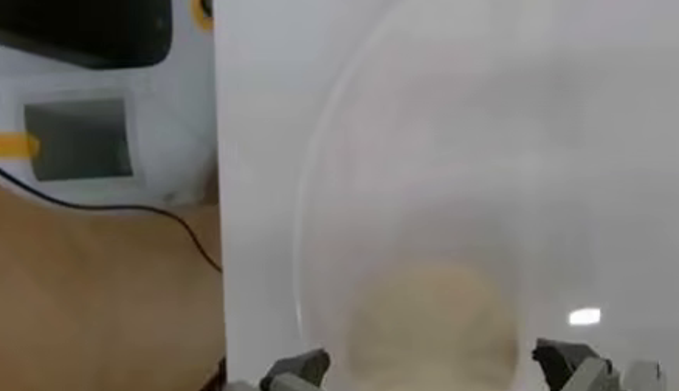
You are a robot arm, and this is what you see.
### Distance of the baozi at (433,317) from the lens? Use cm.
roughly 23.5 centimeters

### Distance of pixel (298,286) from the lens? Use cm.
roughly 25.1 centimeters

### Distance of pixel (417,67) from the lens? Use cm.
roughly 24.0 centimeters

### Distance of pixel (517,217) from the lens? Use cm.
roughly 23.9 centimeters

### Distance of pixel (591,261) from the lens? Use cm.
roughly 23.2 centimeters

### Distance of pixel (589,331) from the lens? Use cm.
roughly 22.9 centimeters

